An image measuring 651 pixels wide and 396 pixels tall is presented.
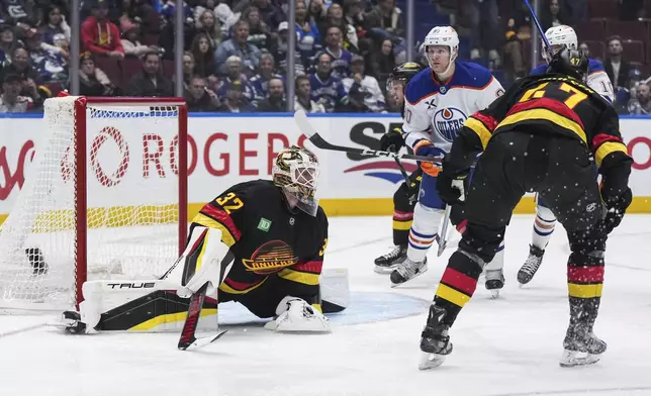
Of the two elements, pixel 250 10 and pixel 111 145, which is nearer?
pixel 111 145

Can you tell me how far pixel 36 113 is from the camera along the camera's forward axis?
13.8 metres

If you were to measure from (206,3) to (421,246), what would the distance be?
540 cm

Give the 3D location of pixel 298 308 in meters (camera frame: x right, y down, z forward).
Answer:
(-0.09, 0.38, 7.82)

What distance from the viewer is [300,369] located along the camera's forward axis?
22.3ft

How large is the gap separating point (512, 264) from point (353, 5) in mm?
4917

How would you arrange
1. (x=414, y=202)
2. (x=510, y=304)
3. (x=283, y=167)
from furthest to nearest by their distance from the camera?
(x=414, y=202)
(x=510, y=304)
(x=283, y=167)

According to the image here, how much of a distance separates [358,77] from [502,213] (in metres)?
9.65

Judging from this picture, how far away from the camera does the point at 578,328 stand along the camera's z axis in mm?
6835

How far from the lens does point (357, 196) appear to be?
629 inches

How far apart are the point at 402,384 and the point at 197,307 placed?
115 centimetres

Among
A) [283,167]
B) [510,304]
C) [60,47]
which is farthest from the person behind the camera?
[60,47]

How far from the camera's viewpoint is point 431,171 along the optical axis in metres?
9.79

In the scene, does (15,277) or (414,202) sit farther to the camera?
(414,202)

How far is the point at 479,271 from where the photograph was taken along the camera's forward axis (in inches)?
265

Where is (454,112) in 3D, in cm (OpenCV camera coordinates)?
(56, -37, 993)

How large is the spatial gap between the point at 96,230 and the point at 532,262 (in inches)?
79.7

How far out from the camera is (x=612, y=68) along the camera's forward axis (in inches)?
670

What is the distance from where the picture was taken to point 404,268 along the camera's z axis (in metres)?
10.3

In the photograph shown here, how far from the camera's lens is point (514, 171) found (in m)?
6.56

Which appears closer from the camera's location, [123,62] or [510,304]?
[510,304]

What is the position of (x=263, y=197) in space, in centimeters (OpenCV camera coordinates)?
(-21, 0, 771)

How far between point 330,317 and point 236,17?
7235mm
